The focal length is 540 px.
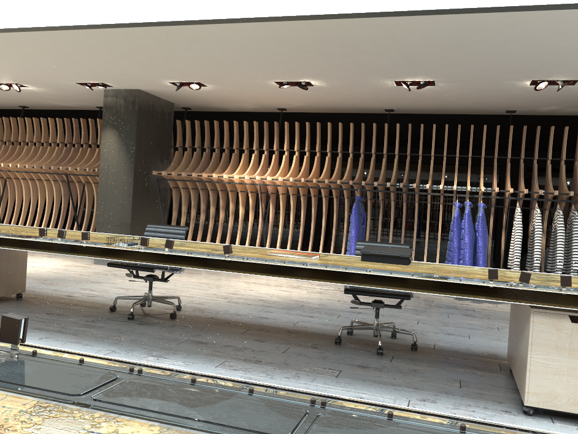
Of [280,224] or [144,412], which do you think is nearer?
[144,412]

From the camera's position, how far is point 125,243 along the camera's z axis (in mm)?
3995

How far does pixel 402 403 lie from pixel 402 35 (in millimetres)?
3346

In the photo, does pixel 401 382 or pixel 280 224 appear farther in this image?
pixel 280 224

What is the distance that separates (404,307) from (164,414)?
586 cm

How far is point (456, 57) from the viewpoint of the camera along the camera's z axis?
564cm

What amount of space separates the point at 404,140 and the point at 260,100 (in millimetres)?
5766

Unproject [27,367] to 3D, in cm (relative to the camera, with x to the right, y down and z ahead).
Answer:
(-56, 32, 116)

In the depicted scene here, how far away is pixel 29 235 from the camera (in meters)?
4.47

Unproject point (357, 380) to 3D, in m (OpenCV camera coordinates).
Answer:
(0.45, 1.09, 3.63)

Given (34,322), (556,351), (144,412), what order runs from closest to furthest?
(144,412) → (556,351) → (34,322)

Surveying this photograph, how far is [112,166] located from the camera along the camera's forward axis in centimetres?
853

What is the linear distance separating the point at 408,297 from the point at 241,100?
548 centimetres

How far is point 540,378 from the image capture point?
10.4ft

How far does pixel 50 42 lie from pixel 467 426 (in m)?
6.28

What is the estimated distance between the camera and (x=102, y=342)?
4138mm

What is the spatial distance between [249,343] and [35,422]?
3.55m

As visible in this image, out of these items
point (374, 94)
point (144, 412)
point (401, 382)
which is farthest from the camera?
point (374, 94)

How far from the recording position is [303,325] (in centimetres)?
519

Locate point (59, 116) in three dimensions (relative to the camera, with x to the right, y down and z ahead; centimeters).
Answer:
(-555, -242, 1309)

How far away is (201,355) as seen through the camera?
13.0ft

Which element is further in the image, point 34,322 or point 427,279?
point 34,322

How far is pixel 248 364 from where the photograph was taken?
3.84 meters
